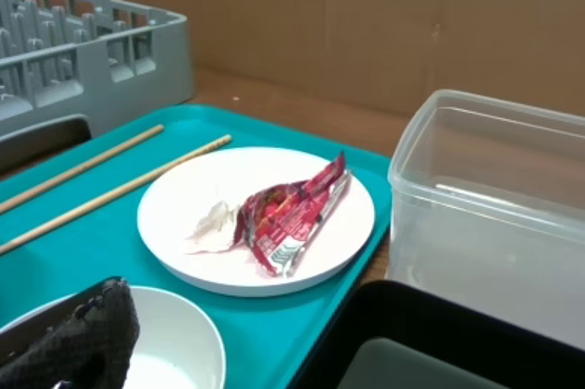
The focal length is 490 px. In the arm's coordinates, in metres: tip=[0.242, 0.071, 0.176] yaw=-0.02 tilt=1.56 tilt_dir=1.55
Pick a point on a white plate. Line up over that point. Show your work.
White plate: at (235, 172)
Where the gripper would land: below the image
Gap right in the image ≈ -0.106 m
Gap up in the image ≈ 0.328 m
Image right, in the arm's axes = (cos(yaw), sin(yaw)) = (cos(-0.02), sin(-0.02)) = (1.000, -0.020)
Image up, in the arm's axes = (-sin(yaw), cos(yaw)) = (0.020, 1.000)
Move = gap right × image right + gap up × image up = -0.106 × (1.000, -0.020) + 0.328 × (0.020, 1.000) = (-0.099, 0.330) m
Goal = tip + move = (0.242, 0.071) + (-0.099, 0.330) = (0.143, 0.401) m
Distance to move = √((-0.099)² + 0.330²) = 0.345 m
Already lined up (within 0.02 m)? 0.345 ≥ 0.02, so no
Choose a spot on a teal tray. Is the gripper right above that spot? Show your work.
Teal tray: at (272, 326)
Where the gripper would land: below the image
Gap right in the image ≈ -0.041 m
Gap up in the image ≈ 0.161 m
Image right, in the arm's axes = (cos(yaw), sin(yaw)) = (cos(-0.02), sin(-0.02)) = (1.000, -0.020)
Image up, in the arm's axes = (-sin(yaw), cos(yaw)) = (0.020, 1.000)
Move = gap right × image right + gap up × image up = -0.041 × (1.000, -0.020) + 0.161 × (0.020, 1.000) = (-0.038, 0.162) m
Goal = tip + move = (0.242, 0.071) + (-0.038, 0.162) = (0.204, 0.233) m
Distance to move = √((-0.038)² + 0.162²) = 0.166 m
Lined up (within 0.02 m)? 0.166 ≥ 0.02, so no
